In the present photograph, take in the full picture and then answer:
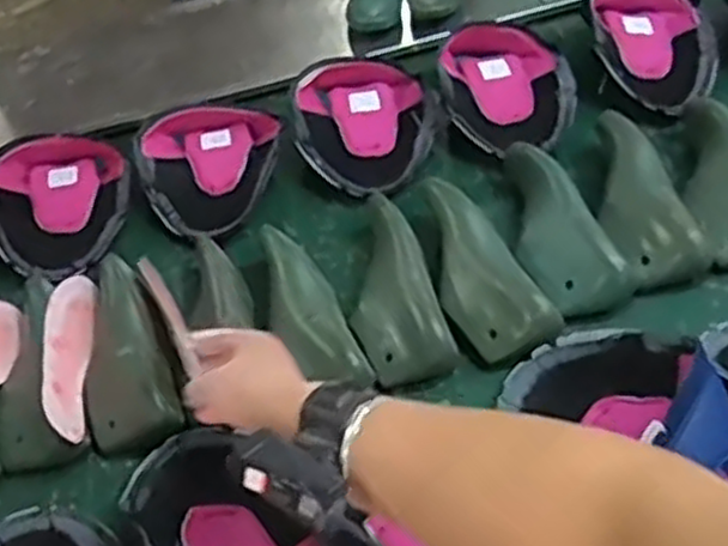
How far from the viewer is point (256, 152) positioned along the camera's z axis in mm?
1014

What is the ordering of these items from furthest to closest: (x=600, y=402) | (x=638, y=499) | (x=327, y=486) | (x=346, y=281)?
(x=346, y=281) > (x=600, y=402) > (x=327, y=486) > (x=638, y=499)

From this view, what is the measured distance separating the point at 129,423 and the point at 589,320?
42.6 cm

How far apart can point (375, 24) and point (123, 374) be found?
588mm

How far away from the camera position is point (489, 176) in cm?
96.3

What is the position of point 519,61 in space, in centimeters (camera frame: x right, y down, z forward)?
(18.1, -24.6, 102.6)

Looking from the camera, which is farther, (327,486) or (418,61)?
(418,61)

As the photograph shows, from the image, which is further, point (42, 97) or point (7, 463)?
point (42, 97)

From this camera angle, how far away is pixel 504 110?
3.312 feet

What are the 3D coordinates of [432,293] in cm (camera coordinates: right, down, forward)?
(6.3, 1.9, 80.3)

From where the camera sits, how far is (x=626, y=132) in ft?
2.968

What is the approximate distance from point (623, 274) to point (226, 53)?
2.007 ft

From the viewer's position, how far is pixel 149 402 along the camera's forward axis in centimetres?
76.8

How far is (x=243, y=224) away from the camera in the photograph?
962 millimetres

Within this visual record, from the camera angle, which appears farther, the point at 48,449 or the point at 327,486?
the point at 48,449

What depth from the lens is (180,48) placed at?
3.821 ft

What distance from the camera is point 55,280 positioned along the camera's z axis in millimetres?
902

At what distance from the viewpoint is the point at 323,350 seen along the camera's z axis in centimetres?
78.5

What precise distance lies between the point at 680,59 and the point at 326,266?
1.640ft

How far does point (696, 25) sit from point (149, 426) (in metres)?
0.794

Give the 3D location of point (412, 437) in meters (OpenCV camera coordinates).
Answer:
(0.025, 0.087, 0.461)

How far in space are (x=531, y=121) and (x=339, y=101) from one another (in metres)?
0.220

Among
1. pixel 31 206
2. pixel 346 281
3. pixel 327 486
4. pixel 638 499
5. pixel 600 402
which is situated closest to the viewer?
pixel 638 499
